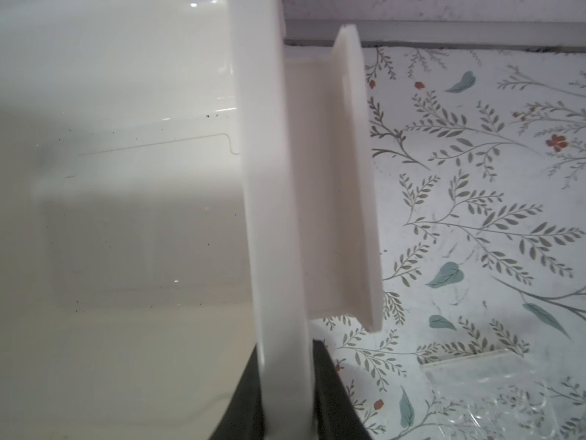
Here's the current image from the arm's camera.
Q1. Which has the larger distance to the camera, the point at (x=439, y=423) or the point at (x=70, y=291)?
A1. The point at (x=70, y=291)

Q2. Length of the straight line joining the point at (x=574, y=78) and the point at (x=111, y=117)?
A2. 40.4 cm

Q3. What's the depth of the point at (x=539, y=308) in this frame?
A3. 21.3 cm

Q4. camera to the point at (x=574, y=78) distance pls
A4. 21.6 cm

